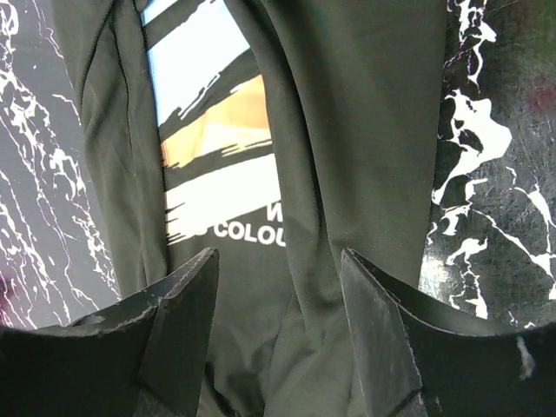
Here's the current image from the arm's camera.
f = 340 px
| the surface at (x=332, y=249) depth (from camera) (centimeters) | 21 |
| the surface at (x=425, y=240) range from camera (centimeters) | 20 |
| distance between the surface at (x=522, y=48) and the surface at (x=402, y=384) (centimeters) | 16 |
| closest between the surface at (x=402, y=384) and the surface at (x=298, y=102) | surface at (x=402, y=384) |
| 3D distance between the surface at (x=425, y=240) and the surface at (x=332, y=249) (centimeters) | 5 |
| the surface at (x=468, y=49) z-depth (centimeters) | 16 |
